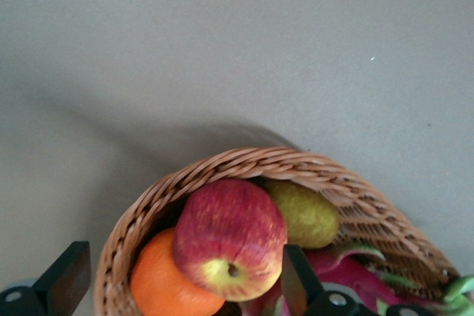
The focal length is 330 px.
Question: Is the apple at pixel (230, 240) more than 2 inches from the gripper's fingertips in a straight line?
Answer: no

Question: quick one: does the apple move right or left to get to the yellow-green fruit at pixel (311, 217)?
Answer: right

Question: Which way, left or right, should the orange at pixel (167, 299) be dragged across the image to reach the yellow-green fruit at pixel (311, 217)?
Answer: right

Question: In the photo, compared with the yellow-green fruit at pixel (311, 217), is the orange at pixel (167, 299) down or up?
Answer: down

